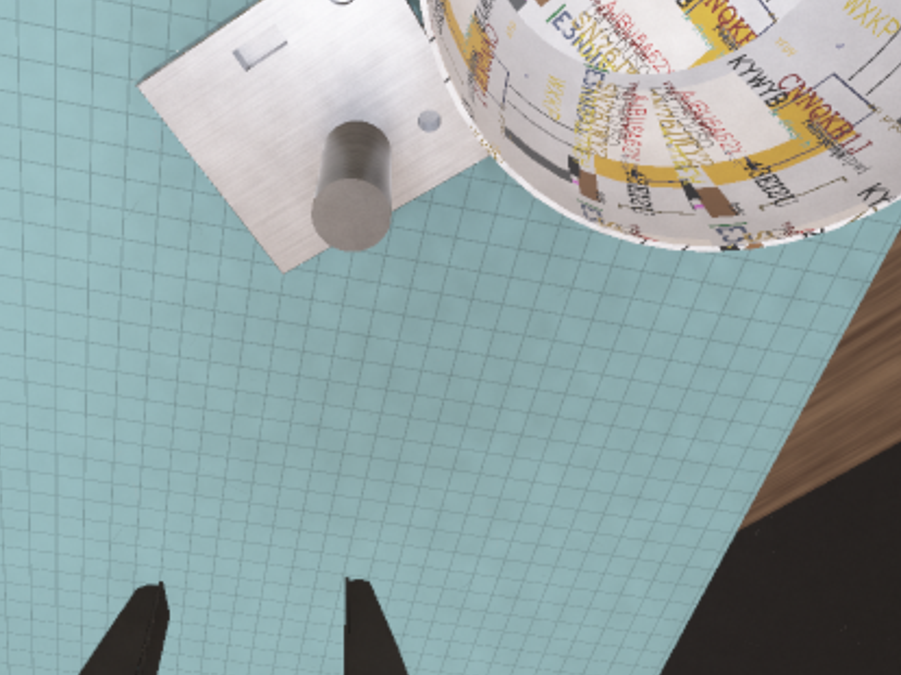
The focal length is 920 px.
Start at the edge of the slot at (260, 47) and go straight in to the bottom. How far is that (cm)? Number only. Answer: 0.7
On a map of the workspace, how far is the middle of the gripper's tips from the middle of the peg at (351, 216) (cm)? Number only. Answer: 0.9
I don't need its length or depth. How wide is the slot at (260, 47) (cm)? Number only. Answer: 0.7
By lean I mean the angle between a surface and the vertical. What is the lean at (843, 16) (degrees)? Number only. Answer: 19
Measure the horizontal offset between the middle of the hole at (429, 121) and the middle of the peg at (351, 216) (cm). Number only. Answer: 2.6
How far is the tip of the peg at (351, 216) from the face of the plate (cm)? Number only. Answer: 4.8
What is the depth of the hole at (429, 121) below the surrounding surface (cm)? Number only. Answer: 0.9
